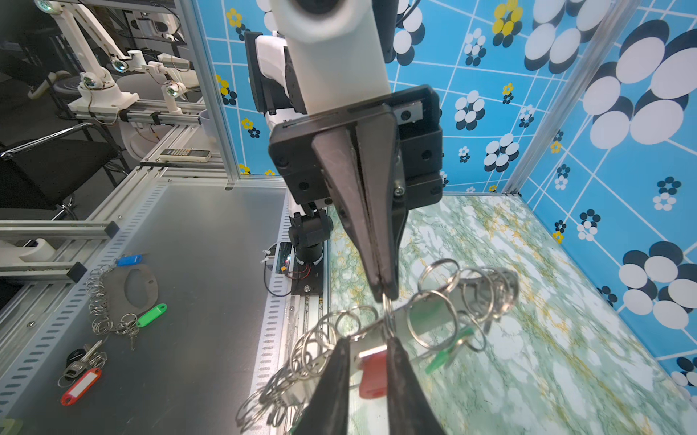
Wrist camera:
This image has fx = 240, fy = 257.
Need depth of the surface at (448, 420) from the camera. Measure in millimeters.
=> approximately 417 mm
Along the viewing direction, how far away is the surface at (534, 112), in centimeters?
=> approximately 79.6 cm
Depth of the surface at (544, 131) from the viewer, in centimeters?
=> approximately 83.0 cm
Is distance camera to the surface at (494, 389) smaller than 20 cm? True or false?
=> false
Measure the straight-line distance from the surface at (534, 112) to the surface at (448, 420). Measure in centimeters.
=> approximately 84.4 cm
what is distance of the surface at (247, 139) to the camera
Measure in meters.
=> approximately 0.727 m
